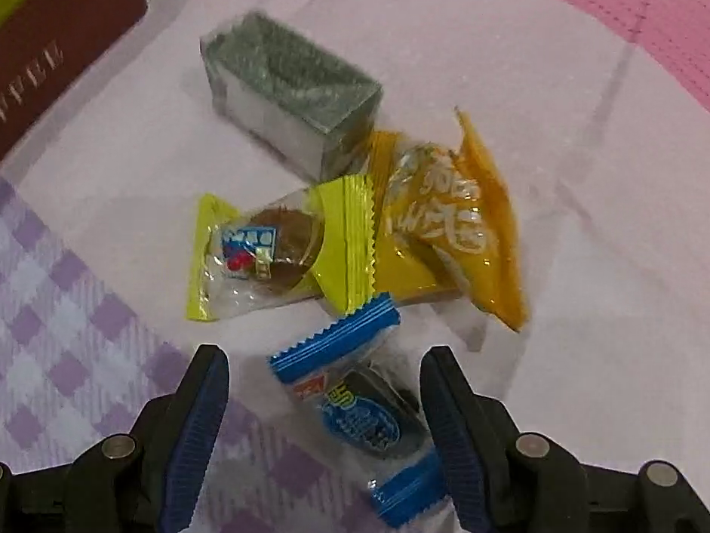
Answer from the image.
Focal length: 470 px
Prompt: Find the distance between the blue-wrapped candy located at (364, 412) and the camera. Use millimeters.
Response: 121 mm

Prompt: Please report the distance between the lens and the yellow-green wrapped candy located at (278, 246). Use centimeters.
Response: 14.5 cm

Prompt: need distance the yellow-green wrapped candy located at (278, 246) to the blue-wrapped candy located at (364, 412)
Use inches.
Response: 2.2 in

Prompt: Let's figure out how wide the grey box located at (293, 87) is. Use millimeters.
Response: 39 mm

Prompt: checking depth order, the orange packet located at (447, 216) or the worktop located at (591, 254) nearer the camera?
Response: The orange packet

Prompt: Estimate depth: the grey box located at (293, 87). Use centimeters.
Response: 13.8 cm

